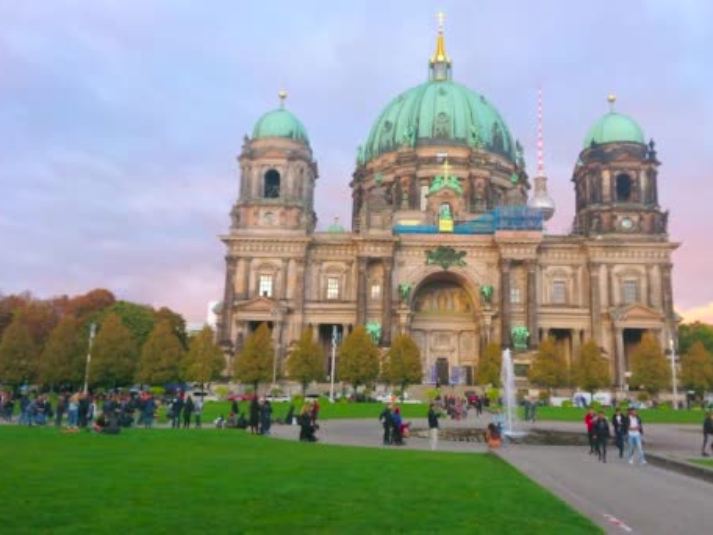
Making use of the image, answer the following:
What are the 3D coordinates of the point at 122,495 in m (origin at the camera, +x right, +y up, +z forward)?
(-3.90, -3.81, 11.16)

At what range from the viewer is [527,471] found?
1582 centimetres

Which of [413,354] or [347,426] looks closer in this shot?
[347,426]

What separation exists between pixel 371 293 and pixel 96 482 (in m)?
60.2

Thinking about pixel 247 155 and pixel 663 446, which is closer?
pixel 663 446

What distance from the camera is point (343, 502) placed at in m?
10.9

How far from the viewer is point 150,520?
30.6 ft

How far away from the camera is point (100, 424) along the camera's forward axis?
25.6 metres

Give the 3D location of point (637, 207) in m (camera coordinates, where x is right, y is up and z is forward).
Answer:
(31.88, 6.84, 71.43)

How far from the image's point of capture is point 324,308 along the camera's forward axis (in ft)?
237

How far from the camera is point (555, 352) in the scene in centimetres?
6169

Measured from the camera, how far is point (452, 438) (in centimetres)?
2771

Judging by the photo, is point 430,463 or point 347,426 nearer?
point 430,463

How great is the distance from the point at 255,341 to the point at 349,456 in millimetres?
45678

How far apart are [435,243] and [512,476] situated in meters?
58.2

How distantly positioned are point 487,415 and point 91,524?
3987cm

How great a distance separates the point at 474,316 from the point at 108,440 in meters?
56.8

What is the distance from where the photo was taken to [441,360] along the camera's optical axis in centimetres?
7410

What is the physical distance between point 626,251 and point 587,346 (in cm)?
1467

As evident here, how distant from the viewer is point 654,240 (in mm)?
70254

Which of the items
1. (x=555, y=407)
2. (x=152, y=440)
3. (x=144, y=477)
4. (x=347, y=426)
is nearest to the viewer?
(x=144, y=477)

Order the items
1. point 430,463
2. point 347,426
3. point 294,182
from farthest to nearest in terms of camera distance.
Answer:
point 294,182 → point 347,426 → point 430,463

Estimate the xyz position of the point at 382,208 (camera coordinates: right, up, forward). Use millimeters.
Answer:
(2971, 6652, 73417)
